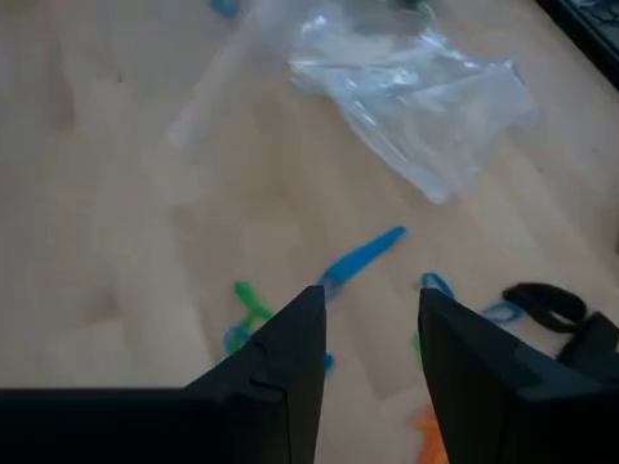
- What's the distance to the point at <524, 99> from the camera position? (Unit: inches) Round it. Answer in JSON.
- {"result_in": 16}
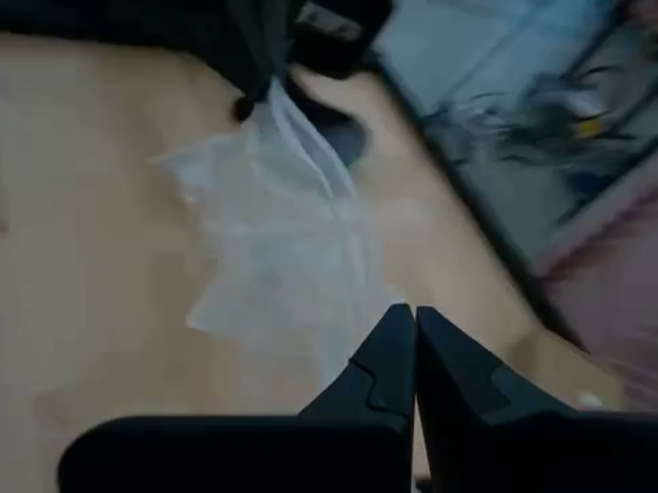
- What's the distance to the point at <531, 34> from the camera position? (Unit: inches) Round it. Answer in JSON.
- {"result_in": 132}
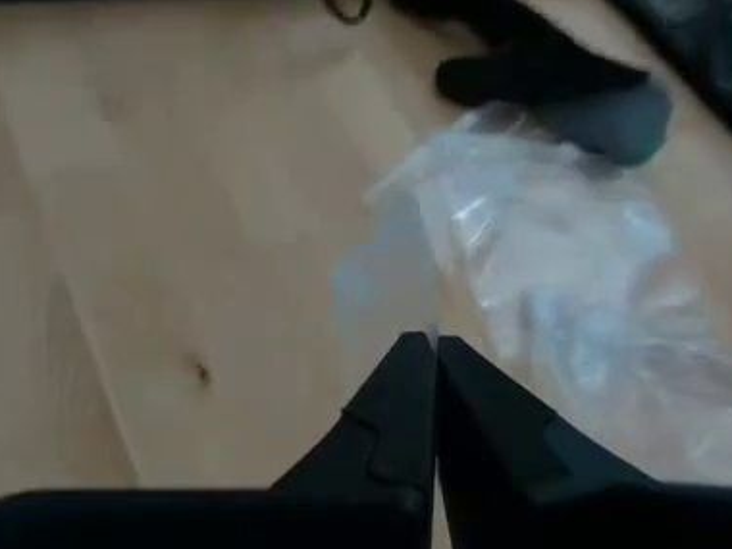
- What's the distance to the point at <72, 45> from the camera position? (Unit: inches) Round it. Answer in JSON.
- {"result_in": 13}
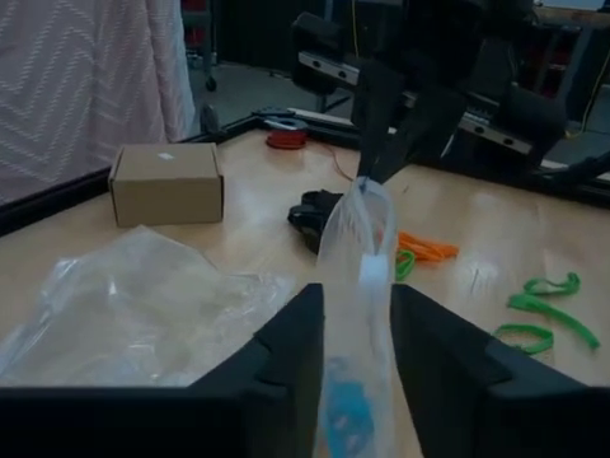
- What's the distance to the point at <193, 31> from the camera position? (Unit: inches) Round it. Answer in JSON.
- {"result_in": 151}
